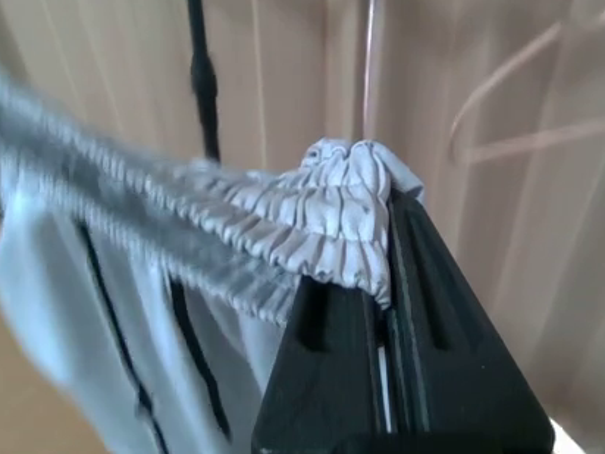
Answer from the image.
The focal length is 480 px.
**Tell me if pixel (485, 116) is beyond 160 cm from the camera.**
Nope.

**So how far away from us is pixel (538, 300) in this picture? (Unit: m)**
Approximately 0.845 m.

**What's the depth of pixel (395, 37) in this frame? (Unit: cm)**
Approximately 67.1 cm.

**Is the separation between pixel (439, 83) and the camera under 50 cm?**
Nope.

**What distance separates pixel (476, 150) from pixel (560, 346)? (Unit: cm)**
Approximately 44.9 cm.

